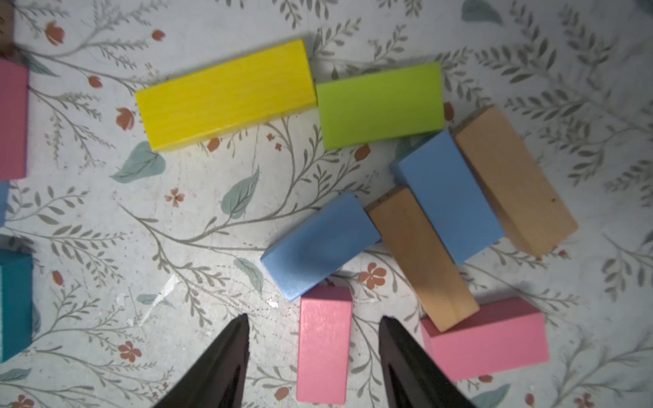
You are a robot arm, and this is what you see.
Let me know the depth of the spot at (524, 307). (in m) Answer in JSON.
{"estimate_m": 0.128}
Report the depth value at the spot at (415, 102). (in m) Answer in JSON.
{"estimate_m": 0.112}
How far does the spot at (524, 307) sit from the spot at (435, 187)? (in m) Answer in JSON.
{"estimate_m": 0.085}
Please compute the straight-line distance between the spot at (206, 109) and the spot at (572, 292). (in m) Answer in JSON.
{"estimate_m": 0.229}
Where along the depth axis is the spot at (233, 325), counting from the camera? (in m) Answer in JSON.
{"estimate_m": 0.086}
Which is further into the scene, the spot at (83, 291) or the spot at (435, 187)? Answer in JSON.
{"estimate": "spot at (83, 291)"}
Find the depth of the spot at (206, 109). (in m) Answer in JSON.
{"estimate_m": 0.116}
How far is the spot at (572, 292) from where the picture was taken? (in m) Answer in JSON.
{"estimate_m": 0.135}
